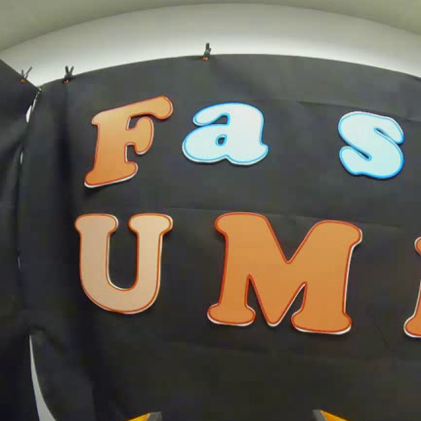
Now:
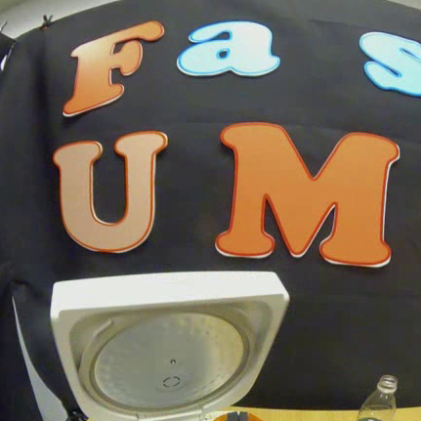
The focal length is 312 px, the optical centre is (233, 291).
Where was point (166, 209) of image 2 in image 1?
[169, 282]
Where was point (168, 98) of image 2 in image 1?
[174, 180]
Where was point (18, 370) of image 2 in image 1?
[28, 402]
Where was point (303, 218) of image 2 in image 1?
[278, 294]
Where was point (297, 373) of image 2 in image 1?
[275, 419]
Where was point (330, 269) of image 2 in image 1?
[300, 335]
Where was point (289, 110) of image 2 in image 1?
[272, 199]
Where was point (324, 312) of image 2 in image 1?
[297, 369]
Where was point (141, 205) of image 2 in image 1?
[148, 277]
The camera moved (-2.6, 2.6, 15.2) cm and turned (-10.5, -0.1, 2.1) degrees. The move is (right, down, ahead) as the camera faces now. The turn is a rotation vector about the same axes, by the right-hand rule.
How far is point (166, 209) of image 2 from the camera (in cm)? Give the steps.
In image 1: (169, 282)
Lens distortion: too large to triangulate
Depth ≈ 60.7 cm
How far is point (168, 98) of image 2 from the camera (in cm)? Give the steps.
In image 1: (174, 180)
Lens distortion: too large to triangulate
Depth ≈ 52.8 cm
